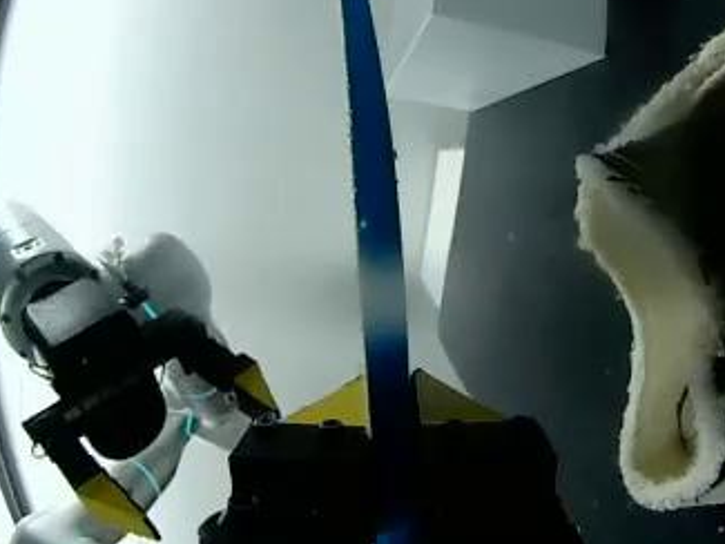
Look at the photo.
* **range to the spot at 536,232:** 16.5 inches.
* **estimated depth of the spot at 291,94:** 59.2 inches.
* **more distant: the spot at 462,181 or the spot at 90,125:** The spot at 90,125.
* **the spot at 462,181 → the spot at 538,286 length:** 12.6 inches.
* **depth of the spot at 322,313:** 67.3 inches.
